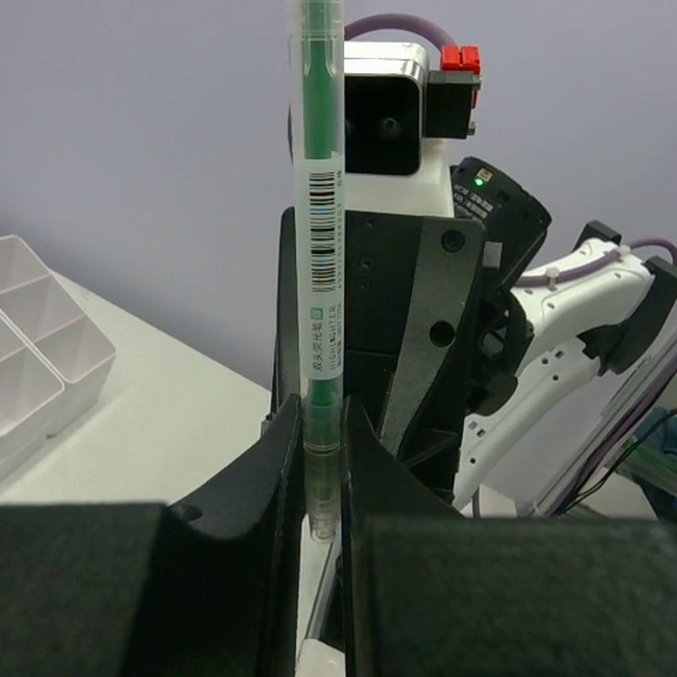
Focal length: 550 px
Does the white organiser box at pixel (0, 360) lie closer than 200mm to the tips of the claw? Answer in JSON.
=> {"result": false}
